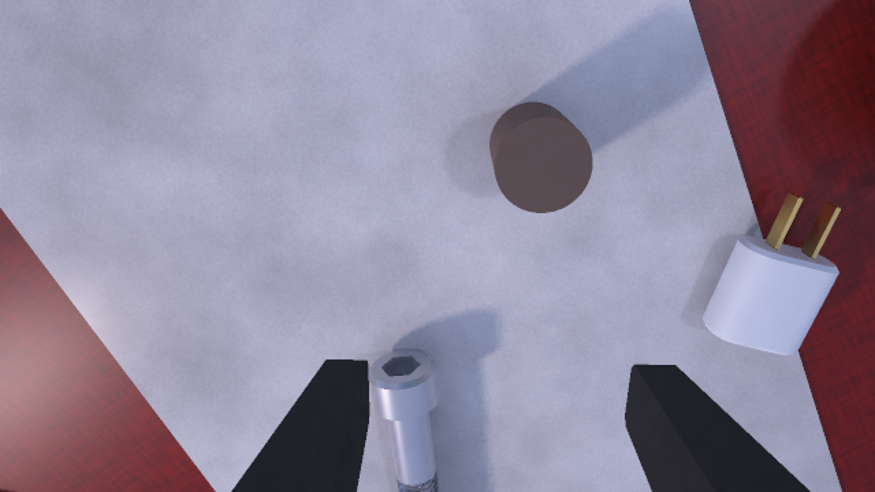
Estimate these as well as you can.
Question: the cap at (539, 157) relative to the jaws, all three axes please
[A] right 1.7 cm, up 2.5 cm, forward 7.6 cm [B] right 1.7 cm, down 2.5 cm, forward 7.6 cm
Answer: A

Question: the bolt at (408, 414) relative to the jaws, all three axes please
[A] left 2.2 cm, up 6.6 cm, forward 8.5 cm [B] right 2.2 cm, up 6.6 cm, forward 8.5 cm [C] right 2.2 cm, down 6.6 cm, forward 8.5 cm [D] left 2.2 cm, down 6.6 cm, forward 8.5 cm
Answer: D

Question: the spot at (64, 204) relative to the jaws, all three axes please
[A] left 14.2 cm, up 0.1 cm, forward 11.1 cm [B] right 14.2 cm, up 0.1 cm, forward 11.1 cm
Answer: A

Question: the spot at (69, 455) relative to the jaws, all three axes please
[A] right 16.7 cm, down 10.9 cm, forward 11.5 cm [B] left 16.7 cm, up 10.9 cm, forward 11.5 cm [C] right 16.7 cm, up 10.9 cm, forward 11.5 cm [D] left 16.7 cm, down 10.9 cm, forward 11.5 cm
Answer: D

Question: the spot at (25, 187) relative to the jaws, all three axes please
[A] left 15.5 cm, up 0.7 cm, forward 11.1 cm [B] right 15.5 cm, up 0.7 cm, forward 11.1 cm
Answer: A

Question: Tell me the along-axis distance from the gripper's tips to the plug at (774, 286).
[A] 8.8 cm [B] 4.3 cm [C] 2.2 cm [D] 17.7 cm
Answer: A

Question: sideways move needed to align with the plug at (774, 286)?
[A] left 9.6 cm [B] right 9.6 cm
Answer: B

